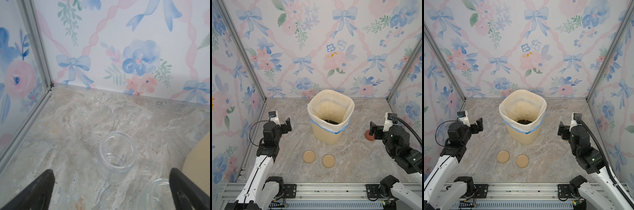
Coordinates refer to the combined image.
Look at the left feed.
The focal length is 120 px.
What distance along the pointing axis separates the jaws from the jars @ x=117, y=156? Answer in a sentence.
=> Moving straight along its axis, the tool tip reaches the level of the jars @ x=117, y=156 after 0.175 meters.
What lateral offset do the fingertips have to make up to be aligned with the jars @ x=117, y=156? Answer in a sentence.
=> The lateral shift required before the jaws line up with the jars @ x=117, y=156 is 0.015 meters to the right.
